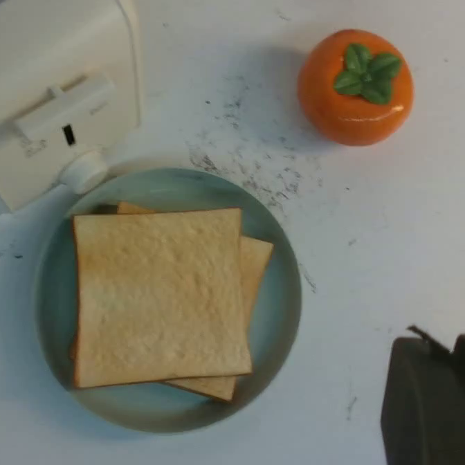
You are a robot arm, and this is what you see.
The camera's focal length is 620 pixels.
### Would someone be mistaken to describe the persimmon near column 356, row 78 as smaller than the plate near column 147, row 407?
No.

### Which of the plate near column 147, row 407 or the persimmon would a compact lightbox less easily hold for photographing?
The plate.

